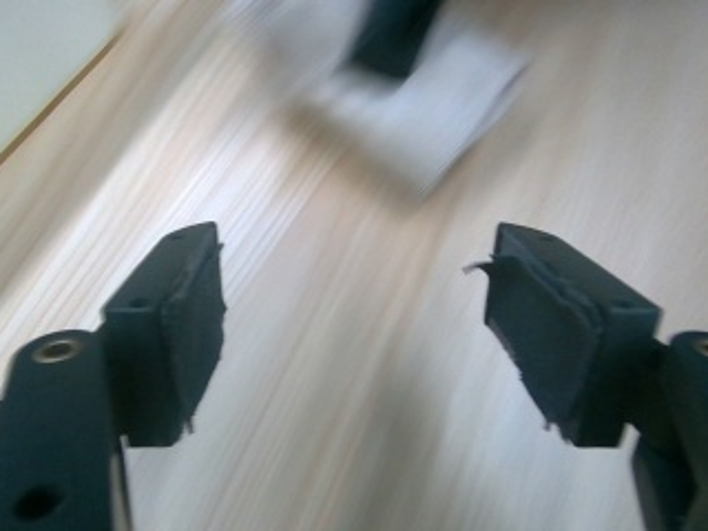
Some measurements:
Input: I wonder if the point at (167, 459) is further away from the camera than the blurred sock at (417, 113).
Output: no
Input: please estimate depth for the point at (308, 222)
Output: 15.9 cm
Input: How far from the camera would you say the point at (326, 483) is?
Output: 12.4 cm
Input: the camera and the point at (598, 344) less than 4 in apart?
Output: yes
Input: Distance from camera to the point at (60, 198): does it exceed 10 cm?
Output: yes
